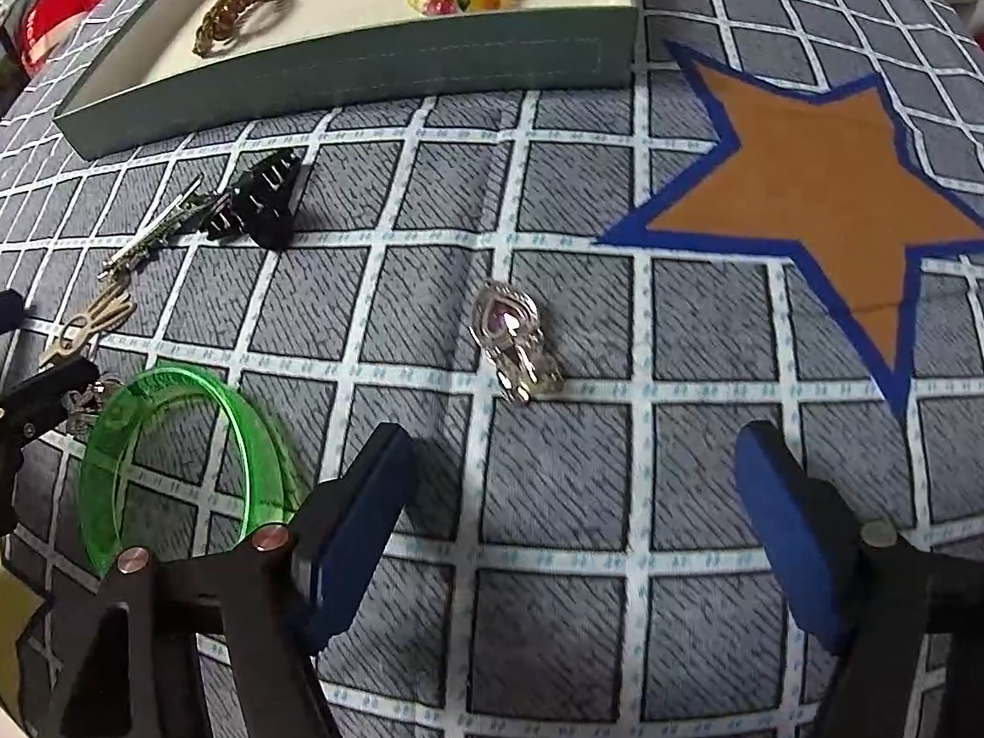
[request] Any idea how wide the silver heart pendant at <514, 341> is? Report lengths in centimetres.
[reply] 1.7 centimetres
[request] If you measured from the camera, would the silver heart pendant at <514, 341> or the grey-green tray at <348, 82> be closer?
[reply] the silver heart pendant
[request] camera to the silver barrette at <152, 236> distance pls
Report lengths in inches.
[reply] 5.9 inches
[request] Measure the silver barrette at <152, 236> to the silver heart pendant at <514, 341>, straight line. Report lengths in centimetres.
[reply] 14.8 centimetres
